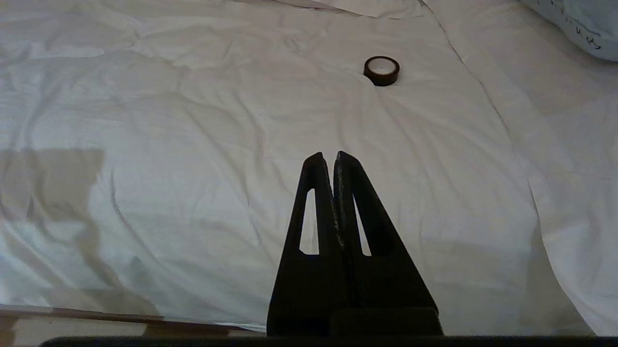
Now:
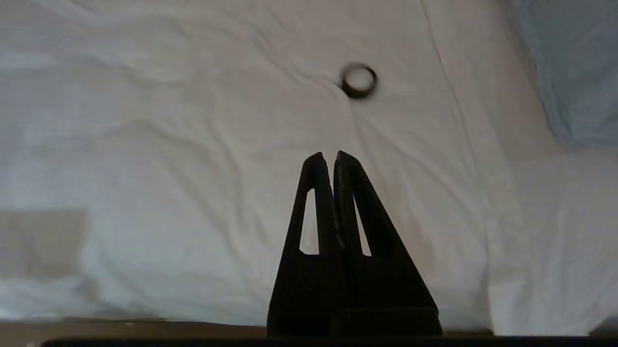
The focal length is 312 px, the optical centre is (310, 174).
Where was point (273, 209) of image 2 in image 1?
[294, 160]
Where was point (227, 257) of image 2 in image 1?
[241, 202]
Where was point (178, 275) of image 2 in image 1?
[186, 224]
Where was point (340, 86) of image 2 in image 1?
[363, 73]
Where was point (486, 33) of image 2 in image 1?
[502, 24]
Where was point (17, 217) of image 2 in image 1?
[35, 156]
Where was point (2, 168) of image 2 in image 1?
[34, 118]
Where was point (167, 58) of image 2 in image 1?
[202, 52]
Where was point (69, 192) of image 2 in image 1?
[91, 138]
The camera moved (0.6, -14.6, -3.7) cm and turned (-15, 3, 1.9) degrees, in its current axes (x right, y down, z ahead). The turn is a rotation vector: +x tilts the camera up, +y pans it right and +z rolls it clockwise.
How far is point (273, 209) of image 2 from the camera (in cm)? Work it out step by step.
In image 1: (294, 160)
Lens distortion: small
With the camera's turn undone = (294, 160) rotated by (15, -3, -1.9) degrees = (274, 76)
Parallax in y = 76 - 209 = -133 px
Pixels from centre = 76 - 174 = -98 px
Depth = (focal length · move down - pixels from centre · move ahead) / parallax = (312 · (-14.6) - (-98) · (-3.7)) / (-133) = (-4555.2 - 362.6) / (-133) = -4917.8 / (-133) = 37.0 cm
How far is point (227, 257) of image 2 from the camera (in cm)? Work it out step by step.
In image 1: (241, 202)
Lens distortion: small
With the camera's turn undone = (241, 202) rotated by (15, -3, -1.9) degrees = (222, 122)
Parallax in y = 122 - 257 = -135 px
Pixels from centre = 122 - 174 = -52 px
Depth = (focal length · move down - pixels from centre · move ahead) / parallax = (312 · (-14.6) - (-52) · (-3.7)) / (-135) = (-4555.2 - 192.4) / (-135) = -4747.6 / (-135) = 35.2 cm
